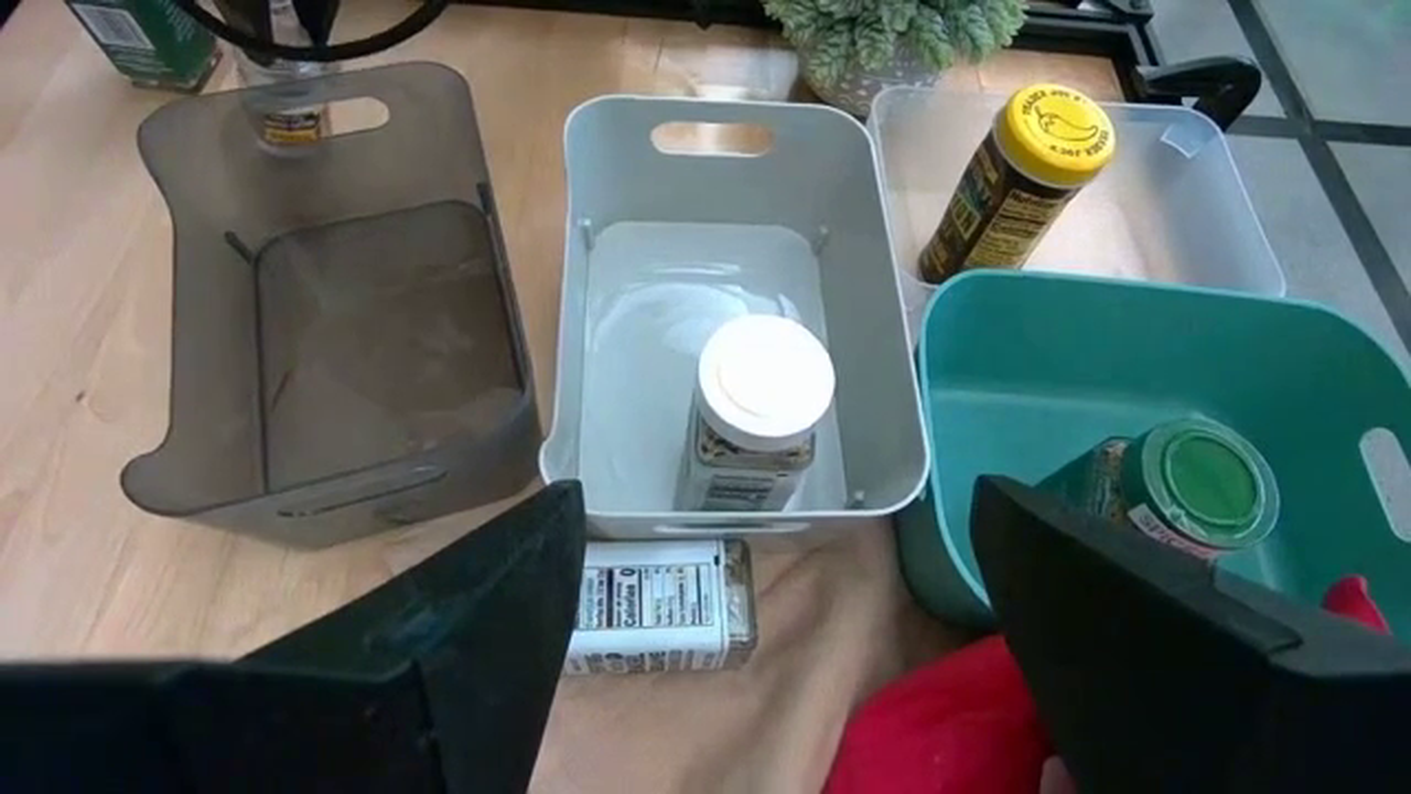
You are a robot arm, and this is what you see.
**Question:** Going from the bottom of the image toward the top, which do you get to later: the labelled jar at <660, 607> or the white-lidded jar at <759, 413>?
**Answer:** the white-lidded jar

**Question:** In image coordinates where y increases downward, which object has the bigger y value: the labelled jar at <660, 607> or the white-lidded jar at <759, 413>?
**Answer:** the labelled jar

